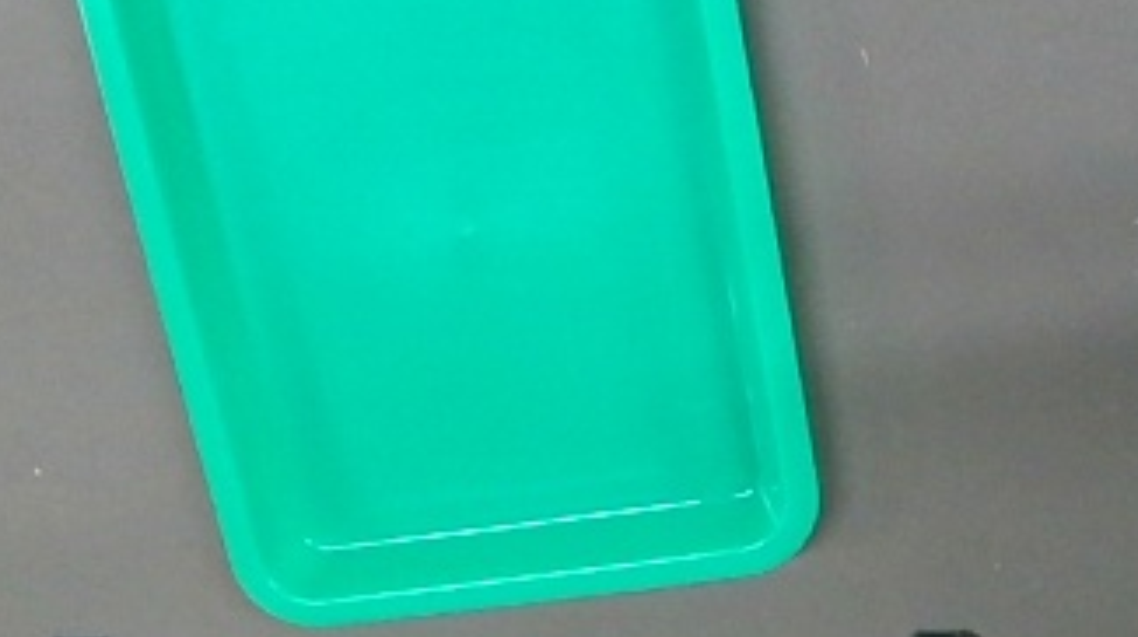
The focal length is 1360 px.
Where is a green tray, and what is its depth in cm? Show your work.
Pixel: (428, 78)
Edges: (157, 287), (760, 162)
Apparent size = sqrt((760 - 157)^2 + (287 - 162)^2) = 616 px
True size ≈ 26.2 cm
Depth = focal length * true size / apparent size = 1360 * 26.2 / 616 = 57.8 cm
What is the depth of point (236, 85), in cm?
58.4
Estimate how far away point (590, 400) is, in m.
0.599
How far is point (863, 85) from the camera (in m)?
0.555
